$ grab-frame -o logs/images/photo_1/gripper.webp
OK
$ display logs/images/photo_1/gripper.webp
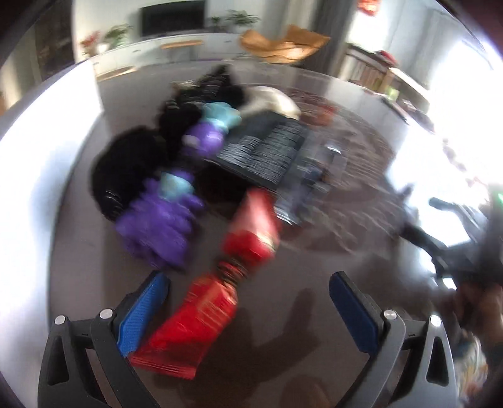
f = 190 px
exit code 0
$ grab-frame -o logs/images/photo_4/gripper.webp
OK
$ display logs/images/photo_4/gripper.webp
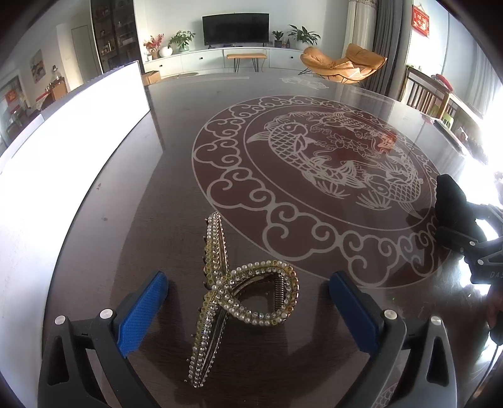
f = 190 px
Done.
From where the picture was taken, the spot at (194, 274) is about 12 cm away.
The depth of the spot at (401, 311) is 9 cm.
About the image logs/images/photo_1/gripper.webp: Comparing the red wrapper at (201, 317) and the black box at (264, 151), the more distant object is the black box.
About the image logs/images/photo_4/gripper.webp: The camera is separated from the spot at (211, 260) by 10 cm.
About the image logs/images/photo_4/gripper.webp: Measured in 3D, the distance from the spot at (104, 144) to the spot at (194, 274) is 20 cm.
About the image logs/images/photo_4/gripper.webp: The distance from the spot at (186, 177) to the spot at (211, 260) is 10 cm.
